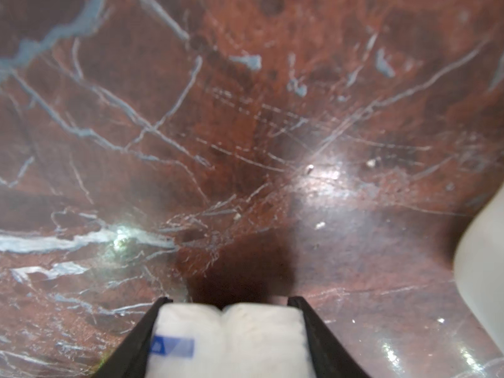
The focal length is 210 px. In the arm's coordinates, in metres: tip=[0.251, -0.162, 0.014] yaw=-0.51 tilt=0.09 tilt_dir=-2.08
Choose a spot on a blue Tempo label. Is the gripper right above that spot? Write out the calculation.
Blue Tempo label: at (177, 347)
Going straight down, the gripper lands at: (229, 295)
Gap right in the picture ≈ -0.017 m
Gap up in the picture ≈ 0.014 m (measured parallel to the ground, though from here the point appears below the landing spot)
Picture right, in the arm's axes = (cos(yaw), sin(yaw)) = (cos(-0.51), sin(-0.51)) = (0.873, -0.488)
Picture up, in the arm's axes = (-sin(yaw), cos(yaw)) = (0.488, 0.873)
Move = gap right * picture right + gap up * picture up = -0.017 * (0.873, -0.488) + 0.014 * (0.488, 0.873) = (-0.008, 0.021) m
Goal = tip + move = (0.251, -0.162) + (-0.008, 0.021) = (0.243, -0.141) m
Distance to move = sqrt((-0.008)^2 + 0.021^2) = 0.022 m
Lined up (within 0.02 m)? 0.022 >= 0.02, so no
